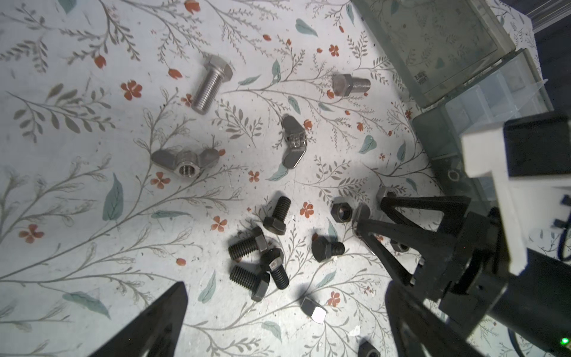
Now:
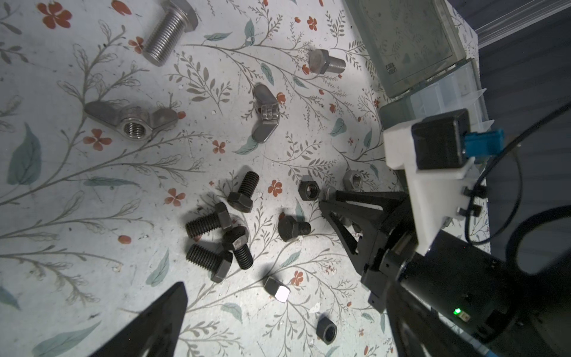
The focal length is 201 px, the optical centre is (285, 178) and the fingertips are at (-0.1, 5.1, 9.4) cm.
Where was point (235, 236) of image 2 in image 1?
[271, 258]
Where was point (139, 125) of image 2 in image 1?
[189, 166]
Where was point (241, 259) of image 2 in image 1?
[277, 279]
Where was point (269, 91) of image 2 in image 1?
[296, 120]
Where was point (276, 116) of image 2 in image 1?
[303, 143]
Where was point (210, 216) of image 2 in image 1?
[249, 239]
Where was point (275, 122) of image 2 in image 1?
[303, 148]
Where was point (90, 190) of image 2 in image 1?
[156, 221]
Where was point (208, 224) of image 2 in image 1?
[247, 247]
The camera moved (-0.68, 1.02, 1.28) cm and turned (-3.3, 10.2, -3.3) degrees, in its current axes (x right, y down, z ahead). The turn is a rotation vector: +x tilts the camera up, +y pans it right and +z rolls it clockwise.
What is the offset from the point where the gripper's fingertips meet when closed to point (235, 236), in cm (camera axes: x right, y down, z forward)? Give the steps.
Same point in image 1: (271, 258)
Lens distortion: small
With the camera's turn undone = (271, 258) rotated by (3.3, -10.2, 3.3) degrees = (231, 245)
Disparity in y = 245 - 236 = 9 px, too small to triangulate
Estimated depth ≈ 16.9 cm
Right of the camera ≈ -4.2 cm
Down from the camera ≈ 4.6 cm
From the fingertips = (right, down, depth) - fingertips = (-4.2, 4.6, 16.9) - (-0.1, 5.1, 9.4) = (-4.1, -0.5, 7.5) cm
Would closing now pinch that exact spot? no
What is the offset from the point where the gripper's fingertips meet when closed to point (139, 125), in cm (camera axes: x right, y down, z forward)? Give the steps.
Same point in image 1: (189, 166)
Lens distortion: small, but non-square pixels can throw off triangulation
Estimated depth ≈ 14.1 cm
Right of the camera ≈ -10.3 cm
Down from the camera ≈ -3.5 cm
From the fingertips = (right, down, depth) - fingertips = (-10.3, -3.5, 14.1) - (-0.1, 5.1, 9.4) = (-10.2, -8.6, 4.7) cm
Would closing now pinch that exact spot? no
